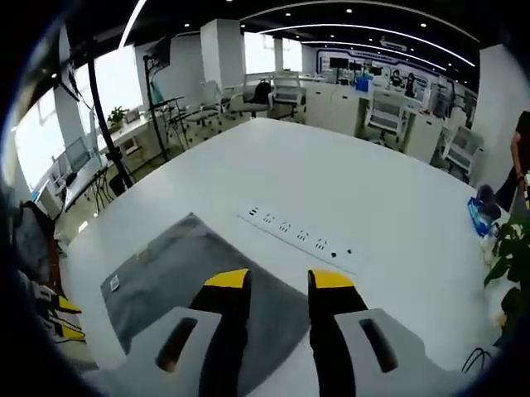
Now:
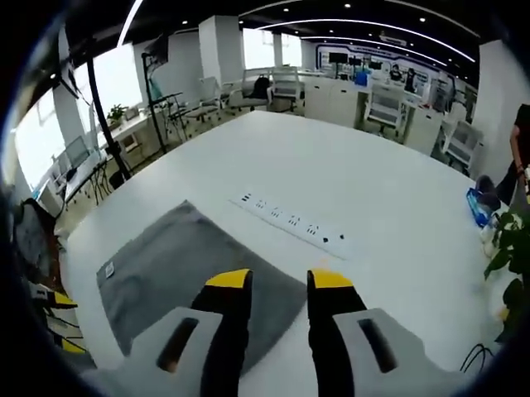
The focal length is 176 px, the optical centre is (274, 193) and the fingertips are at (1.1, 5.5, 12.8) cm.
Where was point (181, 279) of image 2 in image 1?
[189, 292]
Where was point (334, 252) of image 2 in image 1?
[342, 267]
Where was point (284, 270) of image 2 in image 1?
[293, 285]
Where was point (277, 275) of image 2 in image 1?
[288, 291]
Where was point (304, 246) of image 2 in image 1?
[313, 261]
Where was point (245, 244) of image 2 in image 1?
[254, 260]
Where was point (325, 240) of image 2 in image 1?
[333, 255]
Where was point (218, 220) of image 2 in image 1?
[225, 235]
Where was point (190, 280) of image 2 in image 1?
[195, 289]
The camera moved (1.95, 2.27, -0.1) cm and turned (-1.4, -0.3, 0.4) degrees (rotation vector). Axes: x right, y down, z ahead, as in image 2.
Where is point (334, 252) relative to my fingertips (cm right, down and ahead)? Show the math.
Match in image 1: (342, 267)
Lens distortion: too large to triangulate
Estimated depth ≈ 28.9 cm
Right of the camera ≈ 10.6 cm
Down from the camera ≈ 10.6 cm
From the fingertips = (right, down, depth) - fingertips = (10.6, 10.6, 28.9) - (1.1, 5.5, 12.8) = (9.5, 5.1, 16.1) cm
Between the fingers? no
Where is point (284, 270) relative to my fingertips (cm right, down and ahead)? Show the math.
Match in image 1: (293, 285)
Lens distortion: too large to triangulate
Estimated depth ≈ 27.2 cm
Right of the camera ≈ 1.6 cm
Down from the camera ≈ 12.7 cm
From the fingertips = (right, down, depth) - fingertips = (1.6, 12.7, 27.2) - (1.1, 5.5, 12.8) = (0.5, 7.2, 14.4) cm
Between the fingers? no
